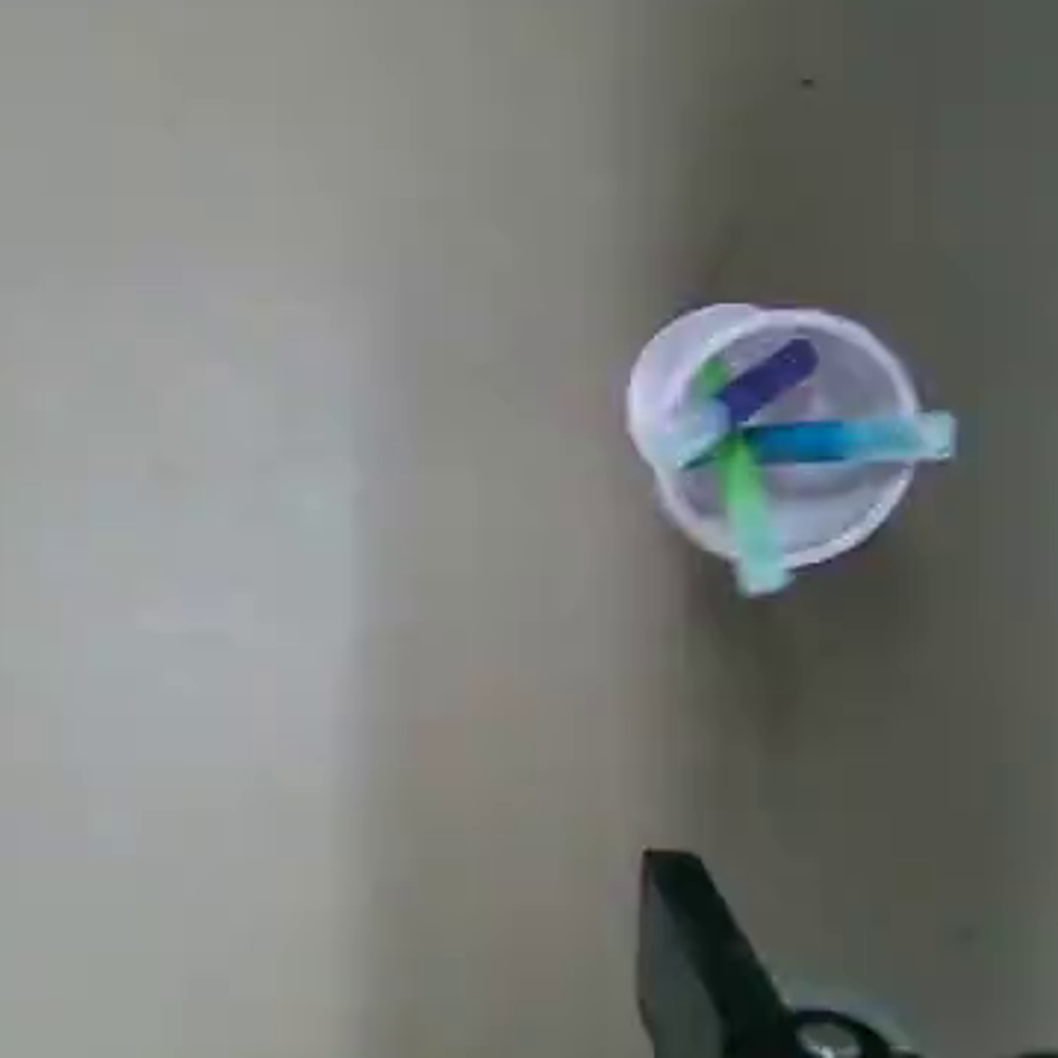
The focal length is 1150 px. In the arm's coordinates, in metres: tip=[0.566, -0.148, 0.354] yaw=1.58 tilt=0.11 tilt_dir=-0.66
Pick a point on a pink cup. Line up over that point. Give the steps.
Pink cup: pixel (876, 372)
Spot straight below the gripper: (427, 438)
Gap right in the image ≈ 0.159 m
Gap up in the image ≈ 0.039 m
Image right, in the arm's axes = (cos(yaw), sin(yaw)) = (cos(1.58), sin(1.58)) = (-0.009, 1.000)
Image up, in the arm's axes = (-sin(yaw), cos(yaw)) = (-1.000, -0.009)
Move = gap right × image right + gap up × image up = 0.159 × (-0.009, 1.000) + 0.039 × (-1.000, -0.009) = (-0.040, 0.159) m
Goal = tip + move = (0.566, -0.148) + (-0.040, 0.159) = (0.526, 0.011) m
Length of the move = √((-0.040)² + 0.159²) = 0.164 m
Lined up to begin with (within 0.02 m)? 0.164 ≥ 0.02, so no
